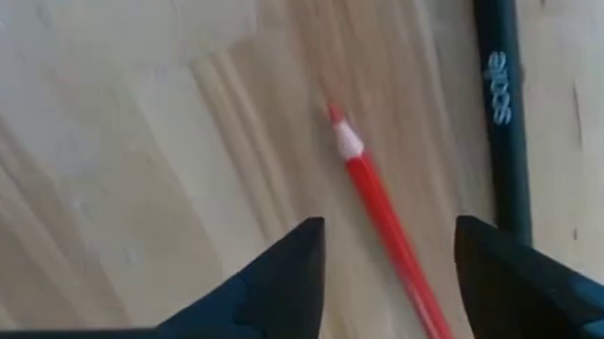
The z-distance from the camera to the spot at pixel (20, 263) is 0.146 m.
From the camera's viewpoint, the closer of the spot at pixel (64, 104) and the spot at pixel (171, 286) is the spot at pixel (64, 104).
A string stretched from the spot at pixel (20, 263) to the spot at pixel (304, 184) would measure 0.090 m.
